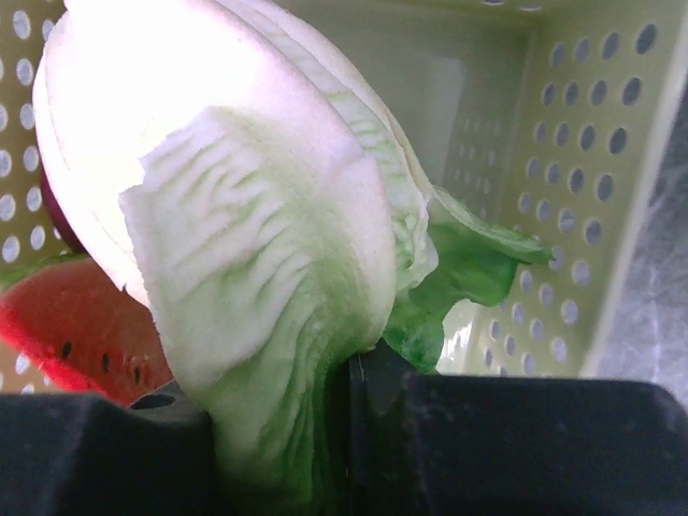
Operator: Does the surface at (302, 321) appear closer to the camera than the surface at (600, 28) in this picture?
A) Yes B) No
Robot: A
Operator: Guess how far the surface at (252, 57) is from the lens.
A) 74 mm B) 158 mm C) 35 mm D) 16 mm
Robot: A
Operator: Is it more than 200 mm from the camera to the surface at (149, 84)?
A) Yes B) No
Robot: B
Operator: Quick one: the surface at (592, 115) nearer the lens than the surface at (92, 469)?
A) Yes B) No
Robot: B
